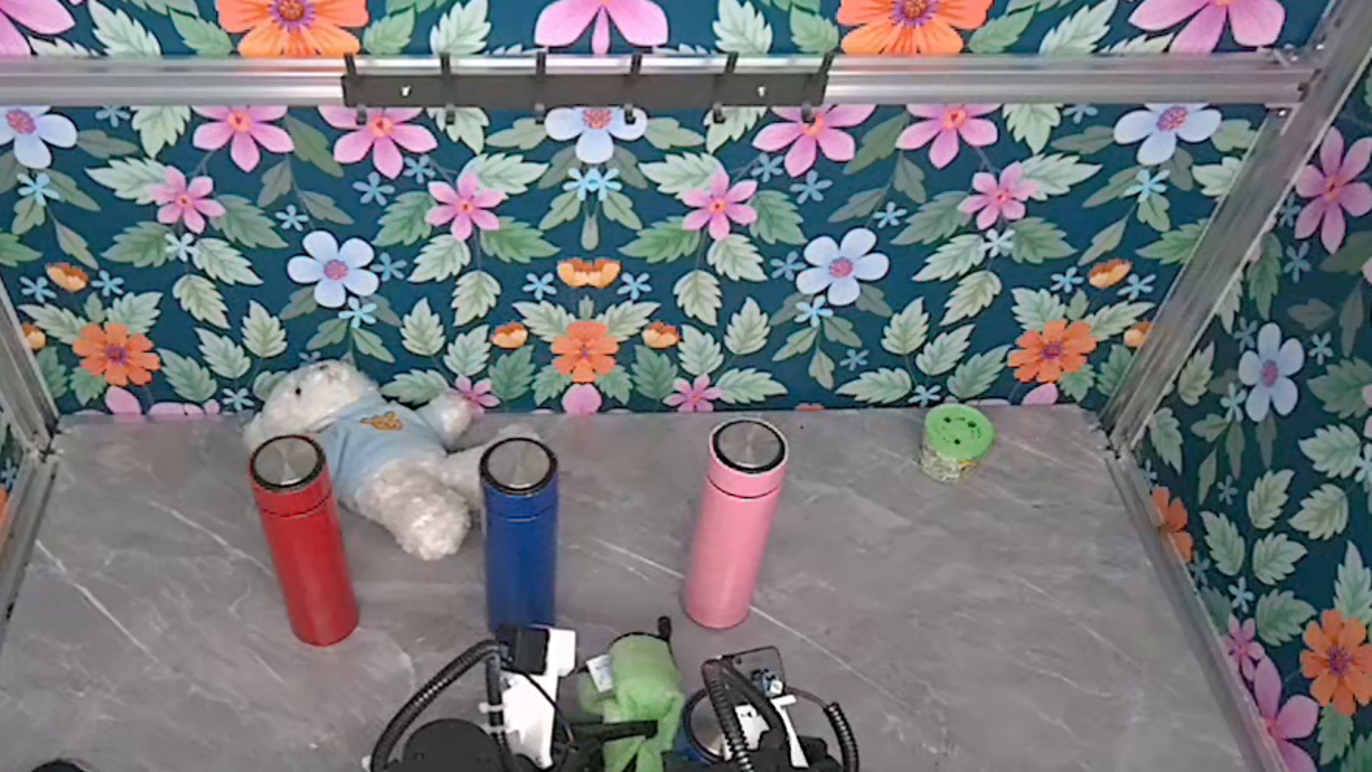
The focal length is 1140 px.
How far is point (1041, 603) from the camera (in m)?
1.081
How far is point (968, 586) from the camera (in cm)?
109.8
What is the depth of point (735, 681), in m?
0.631
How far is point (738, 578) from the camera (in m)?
1.018
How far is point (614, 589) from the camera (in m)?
1.087
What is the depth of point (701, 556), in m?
0.995
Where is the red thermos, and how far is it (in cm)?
(297, 493), 89.0 cm
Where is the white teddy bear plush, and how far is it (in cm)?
(398, 465), 107.8 cm
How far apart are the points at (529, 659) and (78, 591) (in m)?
0.551
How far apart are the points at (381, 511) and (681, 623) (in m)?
0.299
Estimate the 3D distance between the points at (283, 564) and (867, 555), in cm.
56.2
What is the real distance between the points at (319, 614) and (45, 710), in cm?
25.2
